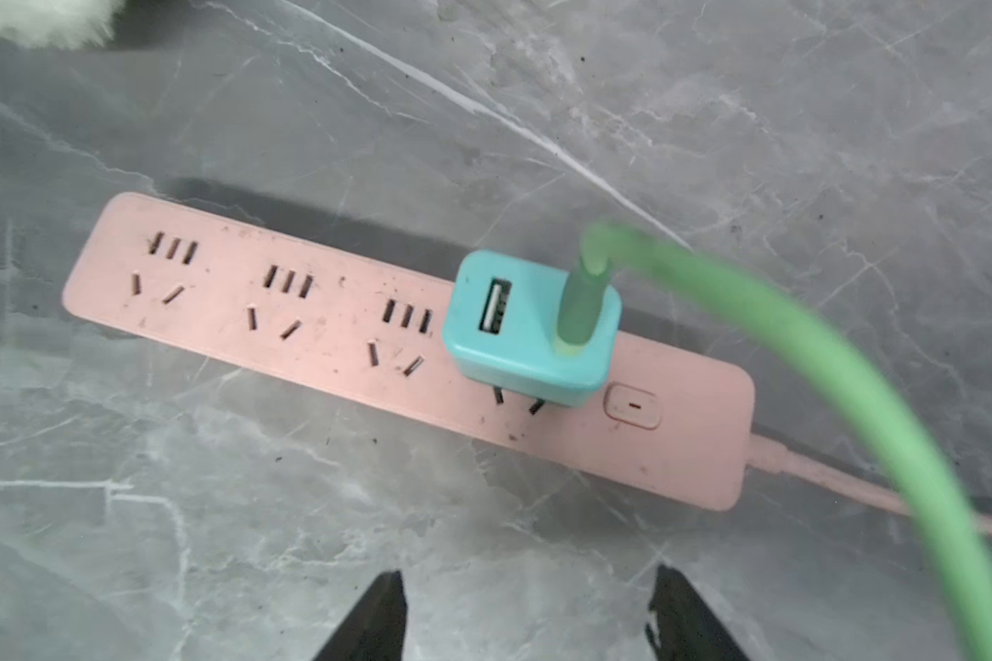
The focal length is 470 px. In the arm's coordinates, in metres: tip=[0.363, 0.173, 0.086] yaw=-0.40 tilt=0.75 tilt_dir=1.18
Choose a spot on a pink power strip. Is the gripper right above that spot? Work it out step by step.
Pink power strip: at (405, 351)
Spot straight below the gripper: (520, 547)
Offset right in the image ≈ -0.037 m
Offset up in the image ≈ 0.058 m
Image right, in the arm's axes = (cos(yaw), sin(yaw)) = (cos(-0.40), sin(-0.40)) = (0.921, -0.389)
Image up, in the arm's axes = (-sin(yaw), cos(yaw)) = (0.389, 0.921)
Move = offset right × image right + offset up × image up = -0.037 × (0.921, -0.389) + 0.058 × (0.389, 0.921) = (-0.012, 0.068) m
New position = tip + move = (0.363, 0.173) + (-0.012, 0.068) = (0.351, 0.241) m
Length of the move = √((-0.012)² + 0.068²) = 0.069 m
Lined up (within 0.02 m)? 0.069 ≥ 0.02, so no
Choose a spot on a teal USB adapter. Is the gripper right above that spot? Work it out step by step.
Teal USB adapter: at (532, 328)
Spot straight below the gripper: (520, 547)
Offset right in the image ≈ 0.004 m
Offset up in the image ≈ 0.053 m
Image right, in the arm's axes = (cos(yaw), sin(yaw)) = (cos(-0.40), sin(-0.40)) = (0.921, -0.389)
Image up, in the arm's axes = (-sin(yaw), cos(yaw)) = (0.389, 0.921)
Move = offset right × image right + offset up × image up = 0.004 × (0.921, -0.389) + 0.053 × (0.389, 0.921) = (0.024, 0.047) m
New position = tip + move = (0.363, 0.173) + (0.024, 0.047) = (0.387, 0.220) m
Length of the move = √(0.024² + 0.047²) = 0.053 m
Lined up (within 0.02 m)? 0.053 ≥ 0.02, so no
